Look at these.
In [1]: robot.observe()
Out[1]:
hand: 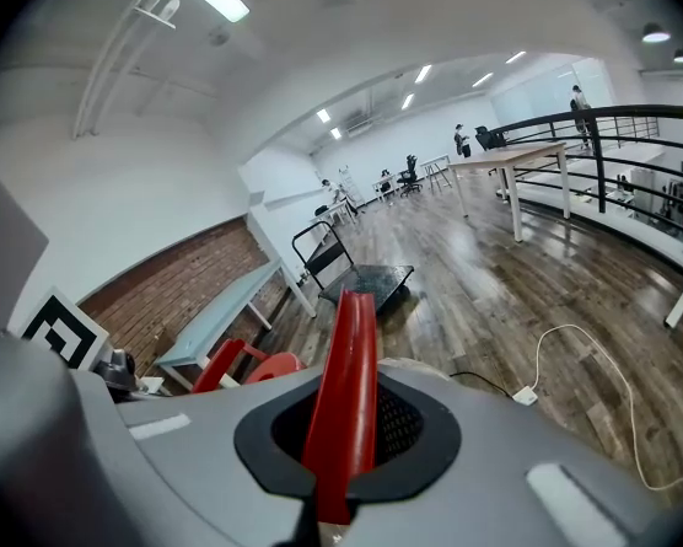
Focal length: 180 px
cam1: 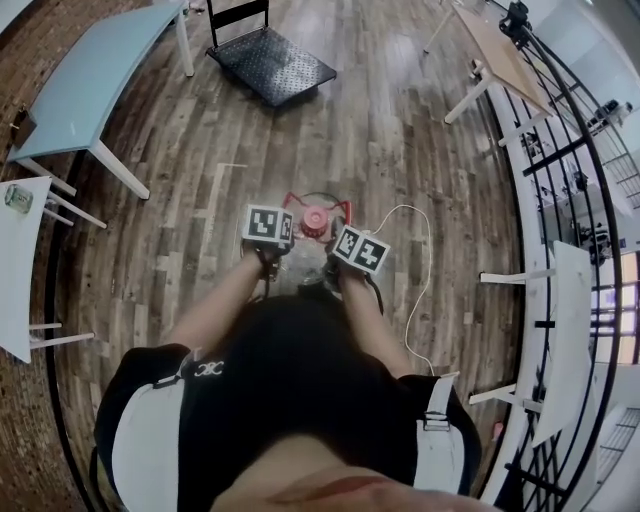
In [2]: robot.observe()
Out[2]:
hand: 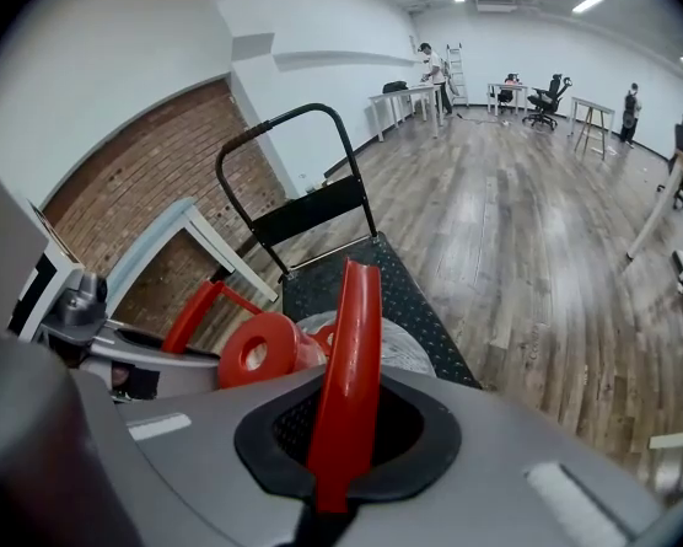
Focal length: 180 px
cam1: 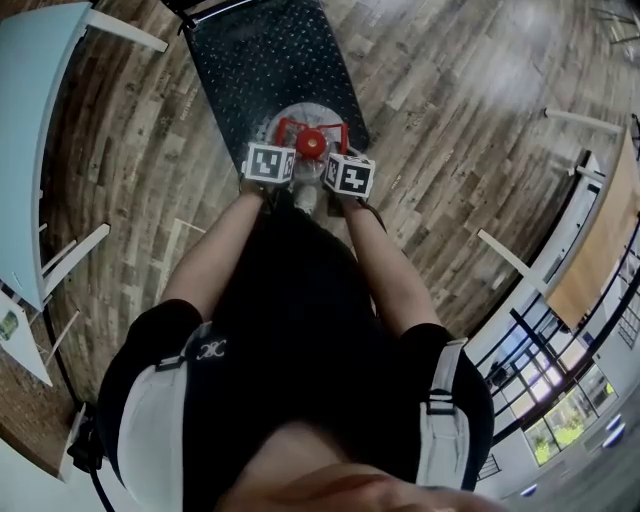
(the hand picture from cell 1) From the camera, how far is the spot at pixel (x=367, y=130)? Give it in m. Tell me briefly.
Around 5.86 m.

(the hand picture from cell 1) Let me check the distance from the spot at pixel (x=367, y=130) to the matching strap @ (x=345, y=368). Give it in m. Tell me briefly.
About 7.98 m.

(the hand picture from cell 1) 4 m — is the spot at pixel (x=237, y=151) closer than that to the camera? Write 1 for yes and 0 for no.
1

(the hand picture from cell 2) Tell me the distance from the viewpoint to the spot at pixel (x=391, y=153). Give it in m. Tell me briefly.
Close to 2.10 m.

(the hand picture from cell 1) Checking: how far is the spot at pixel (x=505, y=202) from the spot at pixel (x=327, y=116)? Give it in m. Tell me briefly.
Approximately 4.25 m.

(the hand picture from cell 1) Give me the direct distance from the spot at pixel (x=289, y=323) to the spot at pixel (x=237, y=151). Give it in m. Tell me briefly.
Straight line: 2.47 m.

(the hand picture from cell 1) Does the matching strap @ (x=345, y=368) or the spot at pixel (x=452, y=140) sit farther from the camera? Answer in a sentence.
The spot at pixel (x=452, y=140) is further.

